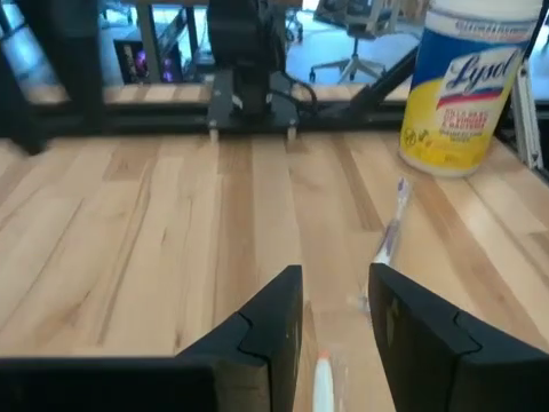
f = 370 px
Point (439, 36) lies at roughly 36.9 centimeters from the camera.
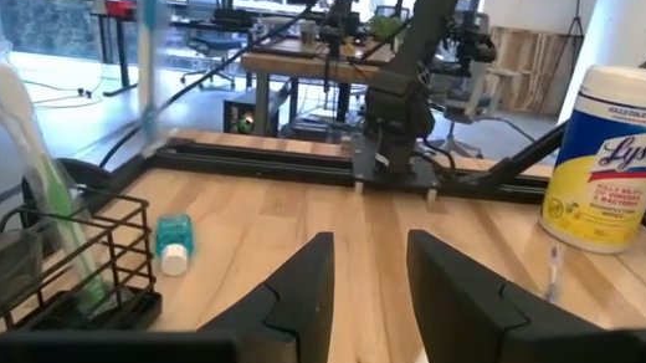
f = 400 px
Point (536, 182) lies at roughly 61.7 centimeters from the camera.
